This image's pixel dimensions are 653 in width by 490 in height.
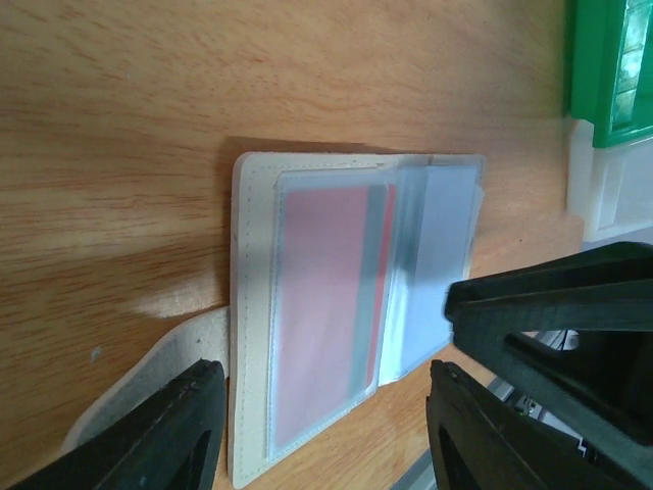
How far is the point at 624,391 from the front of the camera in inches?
5.08

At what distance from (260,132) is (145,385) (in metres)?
0.07

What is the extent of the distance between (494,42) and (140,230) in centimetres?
19.3

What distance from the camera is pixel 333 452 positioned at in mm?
172

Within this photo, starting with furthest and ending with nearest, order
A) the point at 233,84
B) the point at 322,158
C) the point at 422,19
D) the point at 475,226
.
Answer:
the point at 475,226
the point at 422,19
the point at 322,158
the point at 233,84

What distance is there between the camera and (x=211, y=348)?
107 millimetres

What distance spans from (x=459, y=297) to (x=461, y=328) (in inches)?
0.97

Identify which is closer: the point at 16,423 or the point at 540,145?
the point at 16,423

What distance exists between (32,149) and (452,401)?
93mm

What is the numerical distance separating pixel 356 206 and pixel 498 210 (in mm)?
160

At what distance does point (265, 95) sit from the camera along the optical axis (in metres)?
0.10

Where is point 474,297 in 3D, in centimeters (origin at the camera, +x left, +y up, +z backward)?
(-5.8, -2.1, -15.2)

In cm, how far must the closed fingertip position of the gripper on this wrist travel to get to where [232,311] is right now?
3.2

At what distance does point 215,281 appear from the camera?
0.10 metres

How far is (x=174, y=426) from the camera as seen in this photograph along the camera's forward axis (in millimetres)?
72

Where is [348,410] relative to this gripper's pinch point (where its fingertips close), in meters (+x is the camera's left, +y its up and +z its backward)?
(-0.010, -0.035, -0.068)

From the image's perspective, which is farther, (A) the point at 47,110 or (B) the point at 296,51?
(B) the point at 296,51

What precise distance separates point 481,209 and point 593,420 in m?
0.14

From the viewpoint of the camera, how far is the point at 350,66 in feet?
0.41

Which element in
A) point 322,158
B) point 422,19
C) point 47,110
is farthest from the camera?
point 422,19

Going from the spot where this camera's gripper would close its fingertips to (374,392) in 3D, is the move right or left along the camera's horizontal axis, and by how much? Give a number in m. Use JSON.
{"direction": "right", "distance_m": 0.022}

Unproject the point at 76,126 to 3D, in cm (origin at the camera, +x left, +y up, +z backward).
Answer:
(4.6, 2.1, -7.3)

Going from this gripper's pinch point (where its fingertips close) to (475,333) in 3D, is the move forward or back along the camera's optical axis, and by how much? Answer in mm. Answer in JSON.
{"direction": "forward", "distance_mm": 35}

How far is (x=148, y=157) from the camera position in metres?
0.08

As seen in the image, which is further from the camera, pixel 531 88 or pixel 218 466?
pixel 531 88

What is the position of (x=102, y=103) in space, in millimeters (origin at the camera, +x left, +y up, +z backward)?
(42, 26, -75)

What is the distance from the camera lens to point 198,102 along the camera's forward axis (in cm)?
9.0
